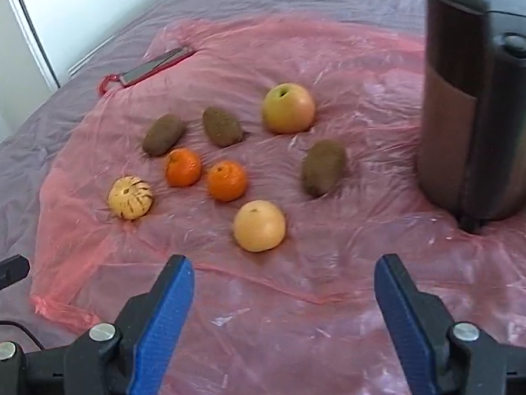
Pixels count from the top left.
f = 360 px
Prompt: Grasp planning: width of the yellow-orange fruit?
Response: Approx. 2.1in

